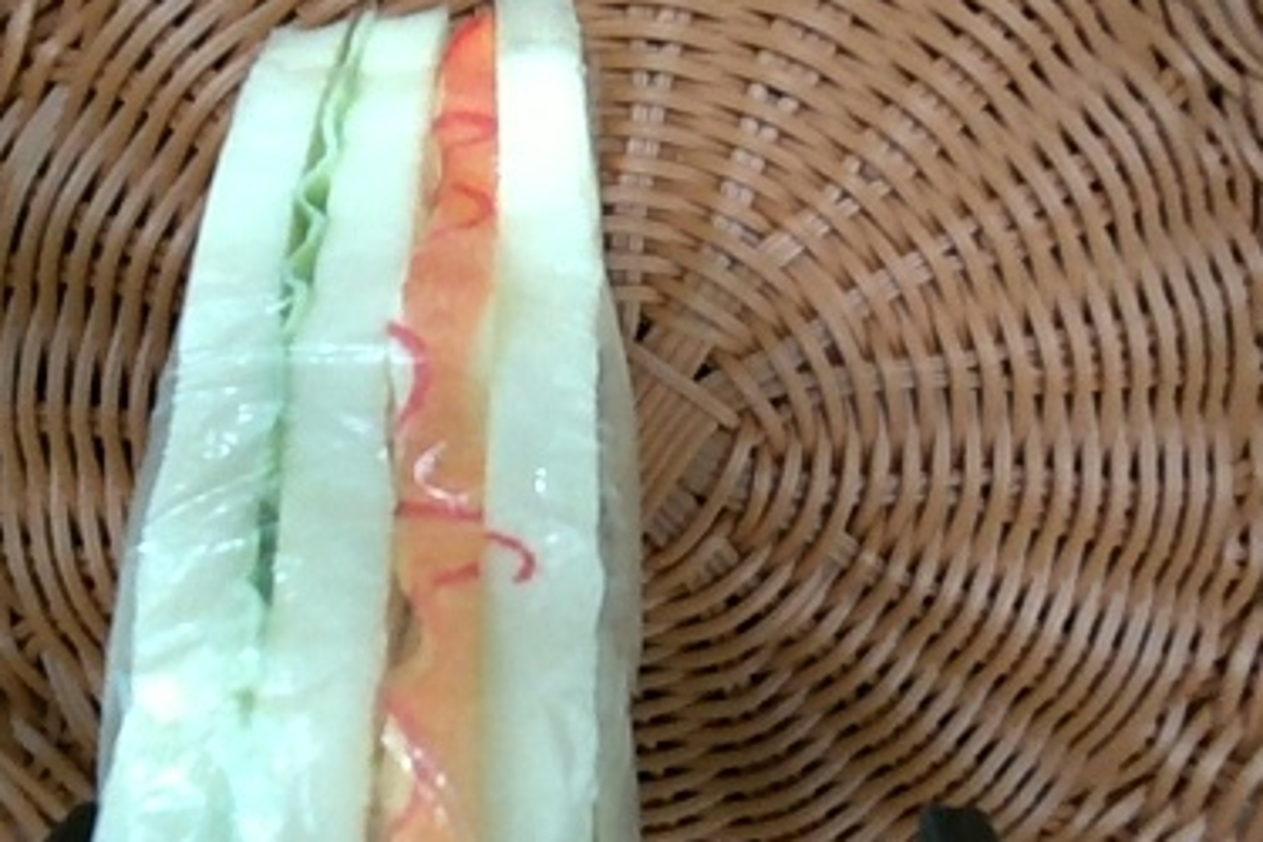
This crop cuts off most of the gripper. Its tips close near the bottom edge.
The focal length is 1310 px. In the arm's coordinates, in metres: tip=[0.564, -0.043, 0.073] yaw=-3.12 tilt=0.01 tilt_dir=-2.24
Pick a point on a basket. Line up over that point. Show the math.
Basket: at (1099, 257)
Going straight down, the gripper lands at: (542, 826)
Error right in the picture ≈ 0.087 m
Error up in the picture ≈ 0.068 m
Picture right, in the arm's axes = (cos(yaw), sin(yaw)) = (cos(-3.12), sin(-3.12)) = (-1.000, -0.022)
Picture up, in the arm's axes = (-sin(yaw), cos(yaw)) = (0.022, -1.000)
Move = error right * picture right + error up * picture up = 0.087 * (-1.000, -0.022) + 0.068 * (0.022, -1.000) = (-0.086, -0.070) m
New position = tip + move = (0.564, -0.043) + (-0.086, -0.070) = (0.478, -0.113) m
Distance to move = sqrt((-0.086)^2 + (-0.070)^2) = 0.111 m
Already lined up (within 0.02 m)? 0.111 >= 0.02, so no
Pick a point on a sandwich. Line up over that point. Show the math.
Sandwich: at (395, 594)
Going straight down, the gripper lands at: (542, 826)
Error right in the picture ≈ -0.013 m
Error up in the picture ≈ 0.038 m
Picture right, in the arm's axes = (cos(yaw), sin(yaw)) = (cos(-3.12), sin(-3.12)) = (-1.000, -0.022)
Picture up, in the arm's axes = (-sin(yaw), cos(yaw)) = (0.022, -1.000)
Move = error right * picture right + error up * picture up = -0.013 * (-1.000, -0.022) + 0.038 * (0.022, -1.000) = (0.014, -0.038) m
New position = tip + move = (0.564, -0.043) + (0.014, -0.038) = (0.578, -0.081) m
Distance to move = sqrt(0.014^2 + (-0.038)^2) = 0.040 m
Already lined up (within 0.02 m)? 0.040 >= 0.02, so no
